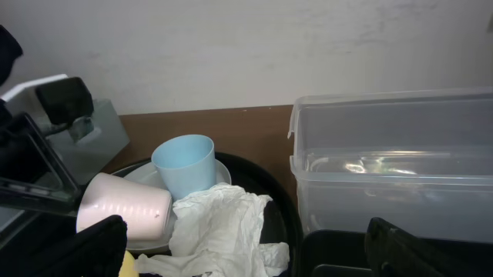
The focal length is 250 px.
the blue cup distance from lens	34.7 centimeters.
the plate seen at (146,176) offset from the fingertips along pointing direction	27.3 centimeters.
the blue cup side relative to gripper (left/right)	Left.
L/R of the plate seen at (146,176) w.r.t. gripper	Left.
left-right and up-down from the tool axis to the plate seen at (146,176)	Left 16.2 centimeters; down 15.7 centimeters.
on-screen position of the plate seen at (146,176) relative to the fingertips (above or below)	Above.
